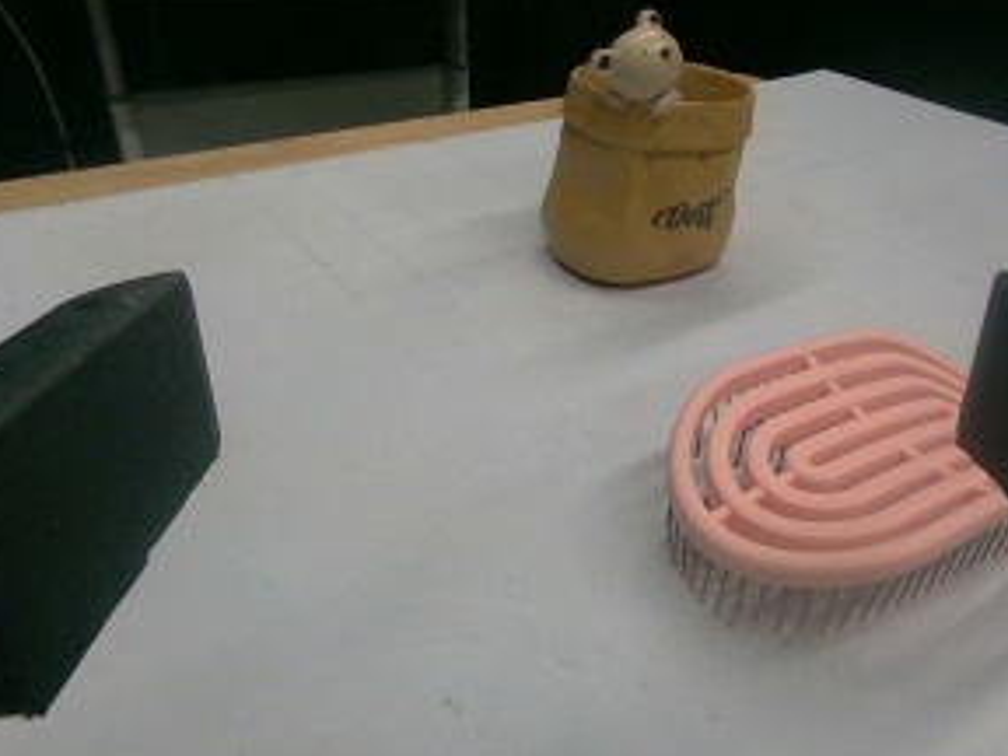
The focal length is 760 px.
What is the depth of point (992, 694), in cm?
17.3
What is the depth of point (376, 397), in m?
0.251
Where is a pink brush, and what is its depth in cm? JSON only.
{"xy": [834, 509], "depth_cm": 17.7}
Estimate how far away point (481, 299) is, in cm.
31.0
